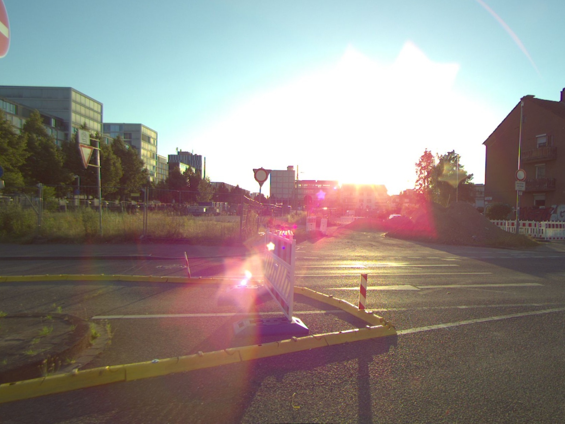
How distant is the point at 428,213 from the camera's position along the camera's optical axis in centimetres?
2059

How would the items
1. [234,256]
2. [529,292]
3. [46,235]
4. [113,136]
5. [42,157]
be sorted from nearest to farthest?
[529,292] < [234,256] < [46,235] < [42,157] < [113,136]

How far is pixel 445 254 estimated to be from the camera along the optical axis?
480 inches

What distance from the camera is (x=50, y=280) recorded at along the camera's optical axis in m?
6.85

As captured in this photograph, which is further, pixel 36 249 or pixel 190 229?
pixel 190 229

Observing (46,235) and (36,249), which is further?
(46,235)

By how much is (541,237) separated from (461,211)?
439 centimetres

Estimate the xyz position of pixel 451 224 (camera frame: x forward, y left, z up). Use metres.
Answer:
(19.47, -9.74, -0.68)

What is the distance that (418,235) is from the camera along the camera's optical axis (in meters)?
20.0

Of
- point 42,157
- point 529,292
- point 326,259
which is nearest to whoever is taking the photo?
point 529,292

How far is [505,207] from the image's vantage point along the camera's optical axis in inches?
1233

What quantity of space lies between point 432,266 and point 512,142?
3393cm

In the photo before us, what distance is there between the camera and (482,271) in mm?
8487

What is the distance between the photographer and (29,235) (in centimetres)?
1261

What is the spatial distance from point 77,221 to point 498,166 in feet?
129

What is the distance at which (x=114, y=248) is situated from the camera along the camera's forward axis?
11064 mm

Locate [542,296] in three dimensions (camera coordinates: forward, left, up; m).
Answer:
(5.97, -4.71, -1.47)

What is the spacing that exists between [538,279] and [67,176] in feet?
172

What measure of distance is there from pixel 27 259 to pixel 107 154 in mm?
51846

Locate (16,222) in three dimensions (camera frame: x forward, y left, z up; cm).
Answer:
(1353, 980, -39)

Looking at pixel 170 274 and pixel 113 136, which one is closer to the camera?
pixel 170 274

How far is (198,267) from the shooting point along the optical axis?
27.9 ft

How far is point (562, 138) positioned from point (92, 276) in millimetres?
38203
